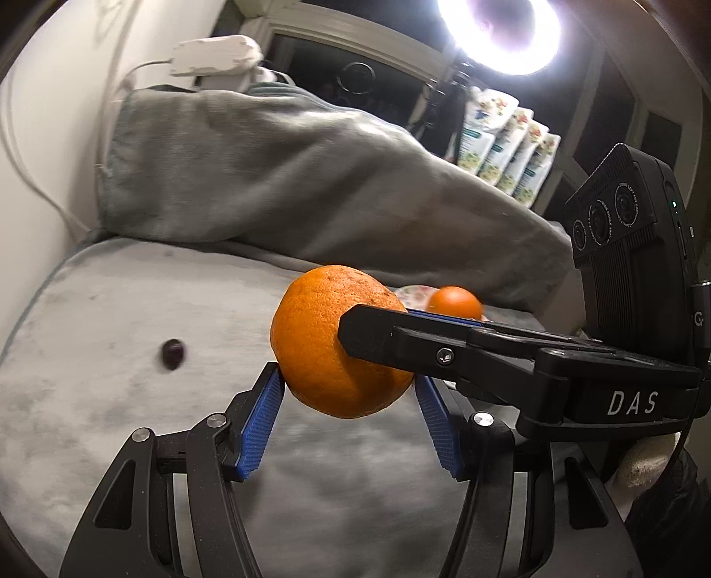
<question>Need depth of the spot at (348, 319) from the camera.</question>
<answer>Maybe 97 millimeters.</answer>
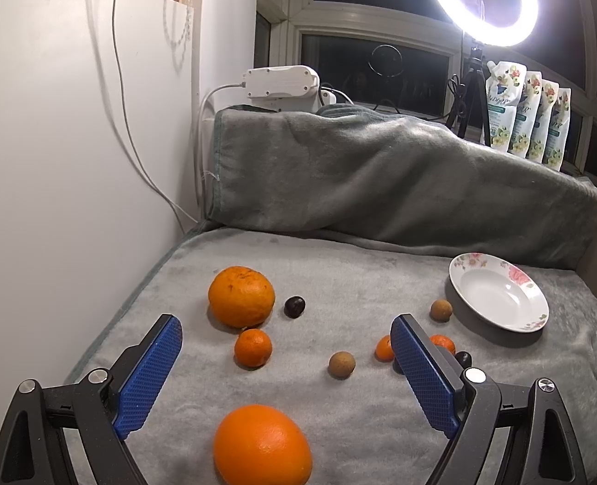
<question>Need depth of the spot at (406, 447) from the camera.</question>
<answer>Maybe 178 millimeters.</answer>
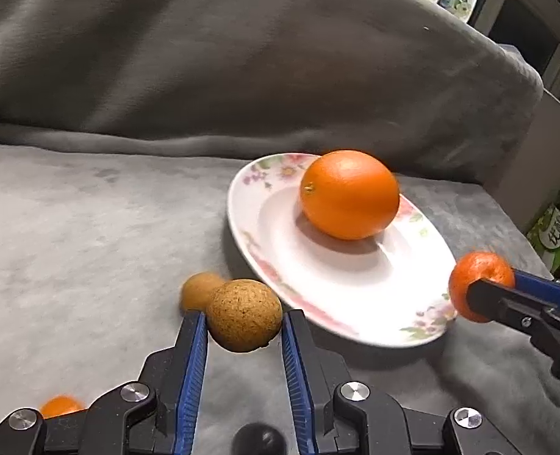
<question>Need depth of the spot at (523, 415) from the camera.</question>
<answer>Maybe 211 millimeters.</answer>
